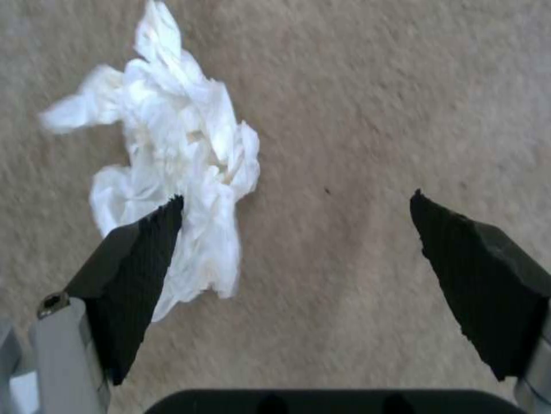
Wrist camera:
(1) Report the point-to-point distance between the surface at [251, 260] and the surface at [177, 18].
Solution: around 102 mm
(2) Compute the norm of the vector from the surface at [99, 233] to the surface at [86, 282].
Solution: around 78 mm
(3) What's farther from the viewpoint: the surface at [86, 282] or the surface at [152, 397]?
Solution: the surface at [152, 397]
